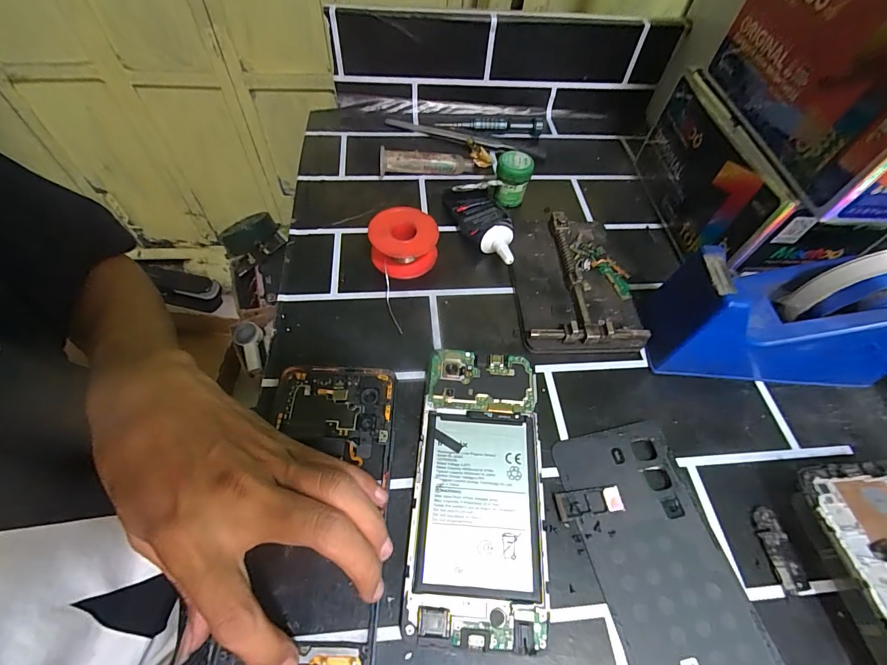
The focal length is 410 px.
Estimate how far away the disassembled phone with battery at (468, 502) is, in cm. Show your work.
Edges: (498, 355), (473, 649)
Actual size ≈ 17.4 cm
Apparent size = sqrt((498 - 473)^2 + (649 - 355)^2) = 295 px
Distance from the camera = focal length * actual size / apparent size = 410 * 17.4 / 295 = 24.2 cm
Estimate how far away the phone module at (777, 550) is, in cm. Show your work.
Edges: (757, 506), (800, 593)
Actual size ≈ 5.5 cm
Apparent size = sqrt((800 - 757)^2 + (593 - 506)^2) = 97 px
Distance from the camera = focal length * actual size / apparent size = 410 * 5.5 / 97 = 23.2 cm
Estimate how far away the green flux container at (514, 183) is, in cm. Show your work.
Edges: (517, 151), (510, 208)
Actual size ≈ 5.2 cm
Apparent size = sqrt((517 - 510)^2 + (208 - 151)^2) = 57 px
Distance from the camera = focal length * actual size / apparent size = 410 * 5.2 / 57 = 37.4 cm
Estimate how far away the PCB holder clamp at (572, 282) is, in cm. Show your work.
Edges: (560, 211), (560, 354)
Actual size ≈ 11.3 cm
Apparent size = 354 - 211 = 143 px
Distance from the camera = focal length * actual size / apparent size = 410 * 11.3 / 143 = 32.4 cm
